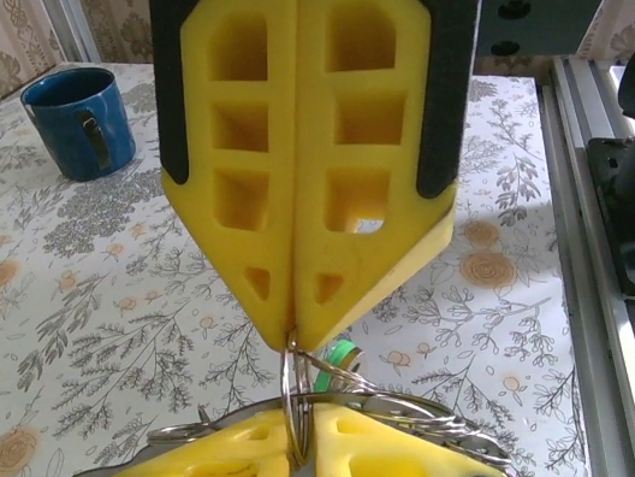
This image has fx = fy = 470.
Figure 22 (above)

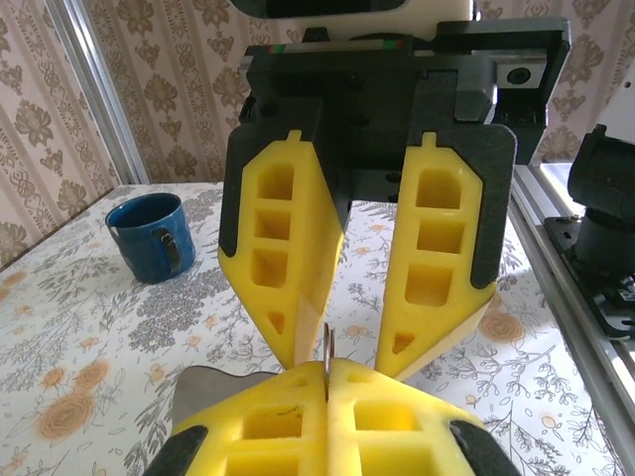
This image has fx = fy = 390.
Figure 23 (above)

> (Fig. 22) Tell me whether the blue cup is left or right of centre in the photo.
Left.
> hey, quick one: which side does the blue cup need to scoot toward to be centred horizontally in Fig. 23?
Right.
